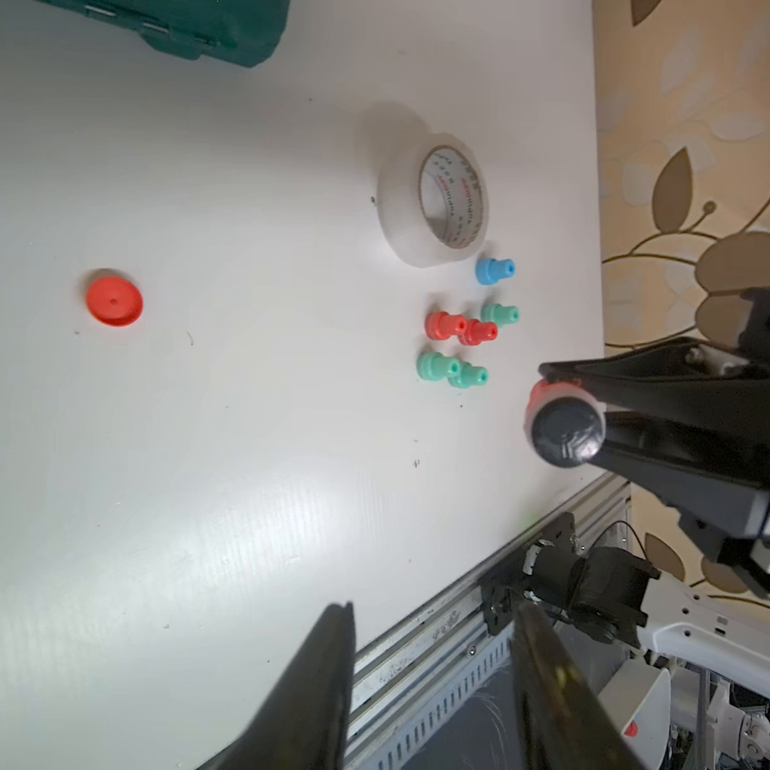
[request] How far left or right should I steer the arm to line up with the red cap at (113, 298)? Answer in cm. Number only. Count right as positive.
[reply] -18
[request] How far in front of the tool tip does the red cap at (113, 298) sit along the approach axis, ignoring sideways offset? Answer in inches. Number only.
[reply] 7
